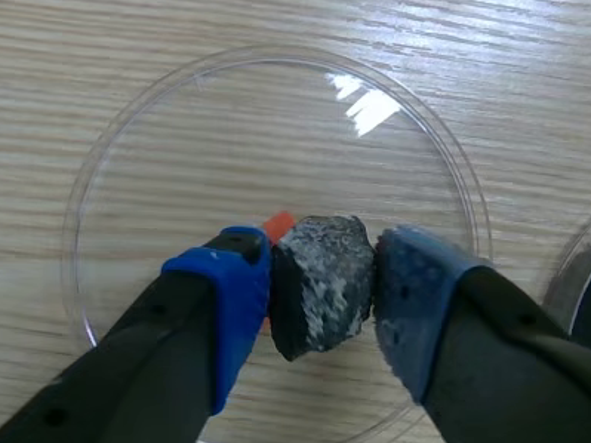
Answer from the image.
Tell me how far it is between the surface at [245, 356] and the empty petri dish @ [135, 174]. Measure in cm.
Approx. 4.9 cm.
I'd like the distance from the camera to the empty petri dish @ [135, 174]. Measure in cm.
Approx. 13.4 cm.
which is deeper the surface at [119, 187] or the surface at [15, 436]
The surface at [119, 187].
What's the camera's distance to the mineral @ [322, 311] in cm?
Approx. 12.9 cm.
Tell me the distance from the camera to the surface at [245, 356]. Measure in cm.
Approx. 13.2 cm.
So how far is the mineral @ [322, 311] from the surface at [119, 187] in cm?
Approx. 5.5 cm.
